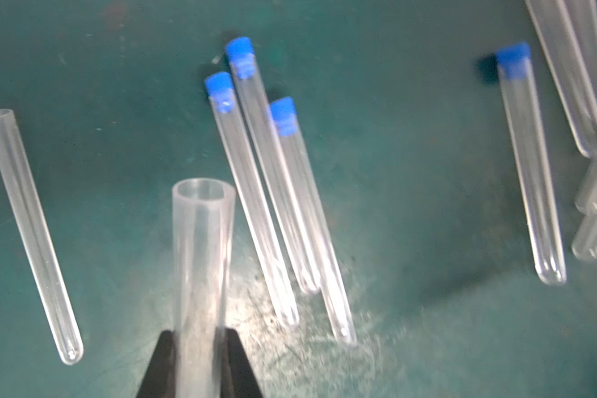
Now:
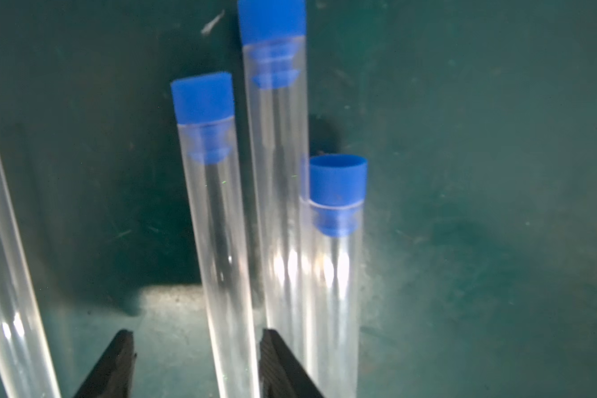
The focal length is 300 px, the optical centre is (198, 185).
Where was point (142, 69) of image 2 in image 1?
[190, 81]
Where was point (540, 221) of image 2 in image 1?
[386, 119]
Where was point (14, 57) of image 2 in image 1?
[136, 85]
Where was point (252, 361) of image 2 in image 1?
[268, 223]
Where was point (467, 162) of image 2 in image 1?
[340, 97]
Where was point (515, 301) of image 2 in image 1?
[394, 164]
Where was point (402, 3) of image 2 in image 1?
[289, 39]
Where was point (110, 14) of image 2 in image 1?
[175, 62]
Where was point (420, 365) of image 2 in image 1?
[361, 213]
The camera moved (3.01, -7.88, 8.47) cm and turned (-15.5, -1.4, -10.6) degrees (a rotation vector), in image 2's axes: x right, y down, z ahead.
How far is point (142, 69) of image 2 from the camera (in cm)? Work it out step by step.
Same point in image 1: (190, 81)
Lens distortion: small, but non-square pixels can throw off triangulation
Estimated depth ~ 8.0 cm
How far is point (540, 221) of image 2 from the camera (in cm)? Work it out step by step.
Same point in image 1: (386, 119)
Lens distortion: small
Corrected for the turn = (386, 119) rotated by (15.5, 1.4, 10.6) degrees = (431, 67)
Parallax in y = 67 - 221 = -154 px
Pixels from centre = 67 - 185 = -118 px
Depth = (focal length * move down - pixels from centre * move ahead) / parallax = (300 * (-7.88) - (-118) * 8.47) / (-154) = (-2364 - (-999.46)) / (-154) = -1364.54 / (-154) = 8.9 cm
